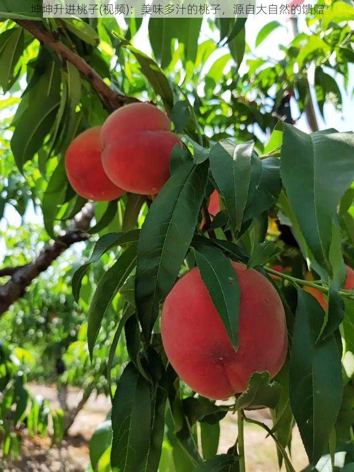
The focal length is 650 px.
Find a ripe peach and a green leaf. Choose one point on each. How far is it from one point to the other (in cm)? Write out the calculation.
Ripe peach: at (212, 338), depth ≈ 41.0 cm
Green leaf: at (167, 239), depth ≈ 41.2 cm
Offset in the image plane ≈ 6.9 cm
Depth offset = 41.2 - 41.0 = 0.2 cm
Straight-line distance = √(offset in the image plane² + depth offset²) = √(6.9² + 0.2²) = 6.9 cm
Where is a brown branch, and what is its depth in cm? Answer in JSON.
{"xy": [79, 64], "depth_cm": 61.2}
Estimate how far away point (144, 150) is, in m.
0.527
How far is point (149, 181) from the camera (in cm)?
52.6
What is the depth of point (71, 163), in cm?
62.6
